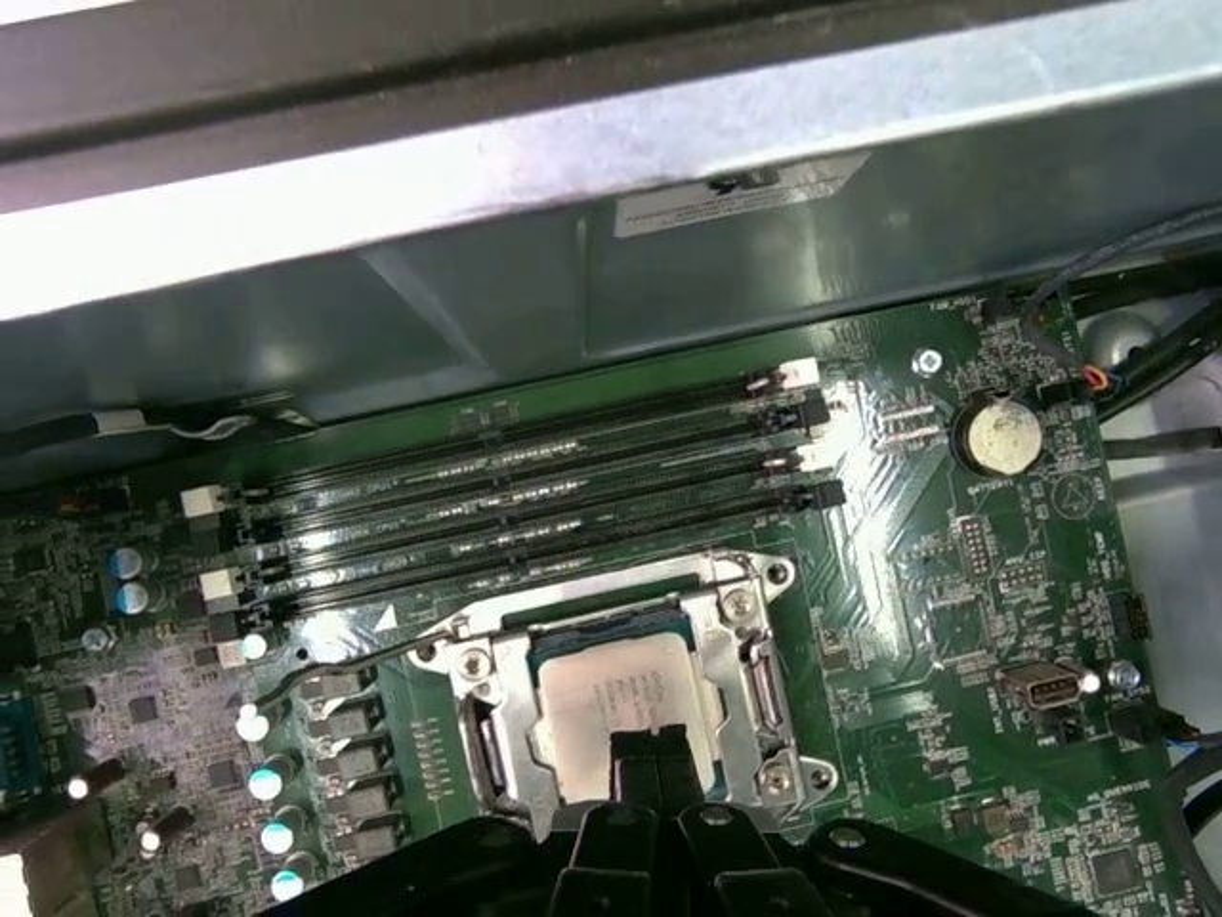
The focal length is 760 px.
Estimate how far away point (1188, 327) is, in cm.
21.5
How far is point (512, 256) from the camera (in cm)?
9.6
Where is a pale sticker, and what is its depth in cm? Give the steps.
Pixel: (736, 201)
Edge pixels: (616, 219), (857, 170)
Size in pixels = √((857 - 616)² + (219 - 170)²) = 246 px
Physical size ≈ 3.0 cm
Depth = focal length × physical size / size in pixels = 760 × 3.0 / 246 = 9.3 cm
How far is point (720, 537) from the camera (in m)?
0.200
